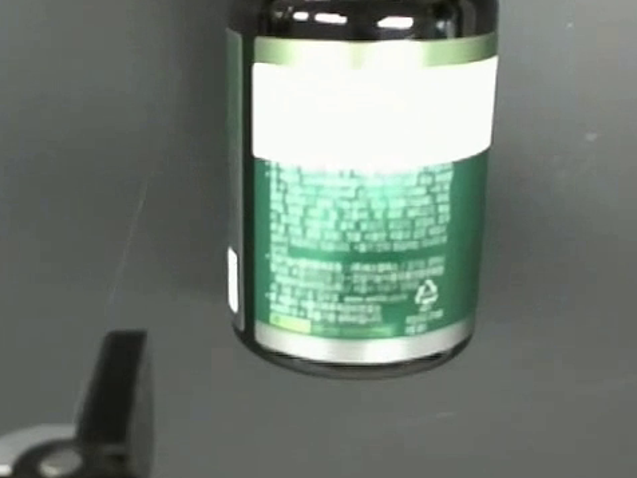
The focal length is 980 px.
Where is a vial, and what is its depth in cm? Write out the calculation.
Pixel: (360, 26)
Edge pixels: (229, 117), (491, 117)
Size in pixels = 491 − 229 = 262 px
Real size ≈ 6.1 cm
Distance = focal length × real size / size in pixels = 980 × 6.1 / 262 = 22.8 cm
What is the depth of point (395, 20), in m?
0.212
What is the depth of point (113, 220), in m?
0.287
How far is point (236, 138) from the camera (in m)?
0.235
